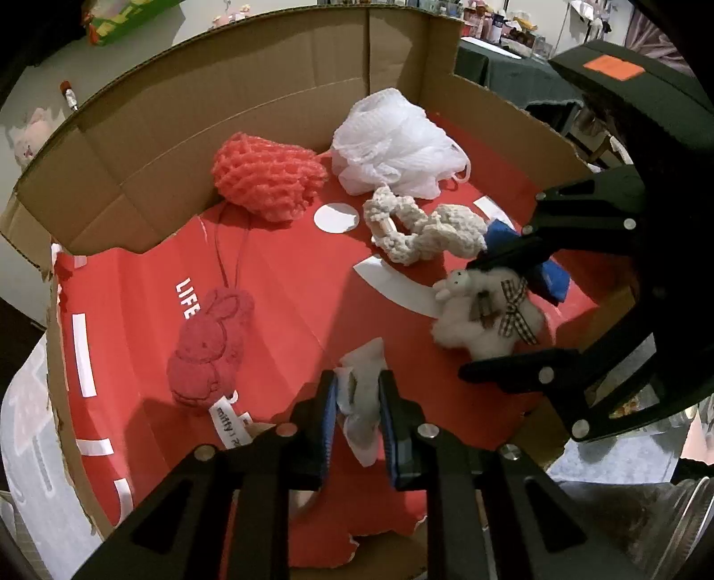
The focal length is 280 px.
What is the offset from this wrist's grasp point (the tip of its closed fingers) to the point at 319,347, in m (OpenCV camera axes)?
(-0.020, -0.014, 0.015)

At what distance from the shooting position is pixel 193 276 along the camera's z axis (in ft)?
0.547

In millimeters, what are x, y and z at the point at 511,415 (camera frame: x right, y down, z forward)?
(83, 57, 124)

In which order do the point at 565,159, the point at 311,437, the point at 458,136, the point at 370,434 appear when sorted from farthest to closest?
1. the point at 458,136
2. the point at 565,159
3. the point at 370,434
4. the point at 311,437

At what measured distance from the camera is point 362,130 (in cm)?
15.0

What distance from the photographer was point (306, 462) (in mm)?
69

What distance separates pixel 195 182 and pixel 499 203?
0.245 metres

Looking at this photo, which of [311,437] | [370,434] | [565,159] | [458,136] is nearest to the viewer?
[311,437]

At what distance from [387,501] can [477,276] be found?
12.7 cm

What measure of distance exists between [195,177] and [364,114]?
0.429 feet

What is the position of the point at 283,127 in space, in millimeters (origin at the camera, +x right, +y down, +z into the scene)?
(-58, -142, 174)

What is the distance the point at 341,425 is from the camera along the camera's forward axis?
11.5cm

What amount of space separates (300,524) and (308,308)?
4.71 inches

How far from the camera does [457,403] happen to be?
0.132 metres

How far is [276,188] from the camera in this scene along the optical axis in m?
0.153

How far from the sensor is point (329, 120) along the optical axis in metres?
0.190

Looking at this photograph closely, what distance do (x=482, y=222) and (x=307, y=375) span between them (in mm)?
129

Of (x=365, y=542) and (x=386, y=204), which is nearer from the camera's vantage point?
(x=365, y=542)

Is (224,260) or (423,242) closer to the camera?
(423,242)

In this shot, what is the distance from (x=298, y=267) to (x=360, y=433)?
4.14 inches

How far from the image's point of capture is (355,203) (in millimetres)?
191

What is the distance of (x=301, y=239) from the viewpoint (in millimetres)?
176

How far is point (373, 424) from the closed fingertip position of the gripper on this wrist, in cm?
2.5

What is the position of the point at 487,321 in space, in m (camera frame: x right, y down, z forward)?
(0.069, 0.006, 0.134)

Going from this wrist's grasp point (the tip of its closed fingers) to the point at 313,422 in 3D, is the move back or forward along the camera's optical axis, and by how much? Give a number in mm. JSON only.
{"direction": "back", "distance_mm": 46}

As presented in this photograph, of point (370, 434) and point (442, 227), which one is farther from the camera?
point (442, 227)

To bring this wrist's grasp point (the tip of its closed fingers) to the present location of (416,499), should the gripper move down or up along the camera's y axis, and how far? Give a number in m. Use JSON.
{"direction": "down", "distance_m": 0.057}
